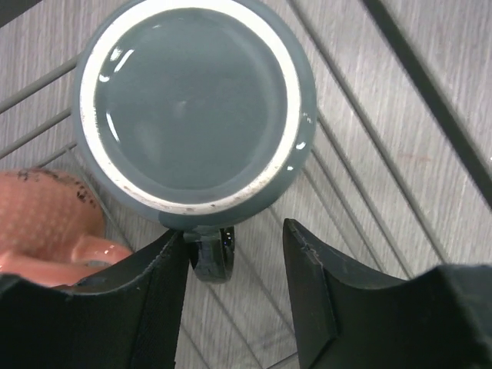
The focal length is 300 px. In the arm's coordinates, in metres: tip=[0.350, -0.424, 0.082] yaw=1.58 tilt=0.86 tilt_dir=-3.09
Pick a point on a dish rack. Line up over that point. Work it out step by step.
Dish rack: at (346, 192)
Spot straight below the gripper: (239, 223)
Offset right in the picture ~ 0.070 m
Offset up in the picture ~ 0.012 m
Picture right, in the arm's axes = (cos(yaw), sin(yaw)) = (cos(1.58), sin(1.58)) = (-0.009, 1.000)
Picture up, in the arm's axes = (-sin(yaw), cos(yaw)) = (-1.000, -0.009)
Move = offset right * picture right + offset up * picture up = 0.070 * (-0.009, 1.000) + 0.012 * (-1.000, -0.009) = (-0.013, 0.070) m
Target = tip + move = (0.350, -0.424) + (-0.013, 0.070) = (0.337, -0.354) m
Distance to move = sqrt((-0.013)**2 + 0.070**2) = 0.071 m
Lined up to begin with (within 0.02 m)? 0.071 >= 0.02, so no
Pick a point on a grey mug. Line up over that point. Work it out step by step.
Grey mug: at (192, 108)
Spot straight below the gripper: (239, 223)
Offset right in the picture ~ -0.013 m
Offset up in the picture ~ 0.045 m
Picture right, in the arm's axes = (cos(yaw), sin(yaw)) = (cos(1.58), sin(1.58)) = (-0.009, 1.000)
Picture up, in the arm's axes = (-sin(yaw), cos(yaw)) = (-1.000, -0.009)
Move = offset right * picture right + offset up * picture up = -0.013 * (-0.009, 1.000) + 0.045 * (-1.000, -0.009) = (-0.045, -0.013) m
Target = tip + move = (0.350, -0.424) + (-0.045, -0.013) = (0.305, -0.437) m
Distance to move = sqrt((-0.045)**2 + (-0.013)**2) = 0.047 m
Lined up to begin with (within 0.02 m)? 0.047 >= 0.02, so no
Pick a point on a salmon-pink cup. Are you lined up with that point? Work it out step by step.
Salmon-pink cup: at (46, 223)
Spot straight below the gripper: (239, 223)
Offset right in the picture ~ -0.089 m
Offset up in the picture ~ 0.002 m
Picture right, in the arm's axes = (cos(yaw), sin(yaw)) = (cos(1.58), sin(1.58)) = (-0.009, 1.000)
Picture up, in the arm's axes = (-sin(yaw), cos(yaw)) = (-1.000, -0.009)
Move = offset right * picture right + offset up * picture up = -0.089 * (-0.009, 1.000) + 0.002 * (-1.000, -0.009) = (-0.001, -0.089) m
Target = tip + move = (0.350, -0.424) + (-0.001, -0.089) = (0.349, -0.513) m
Distance to move = sqrt((-0.001)**2 + (-0.089)**2) = 0.089 m
Lined up (within 0.02 m)? 0.089 >= 0.02, so no
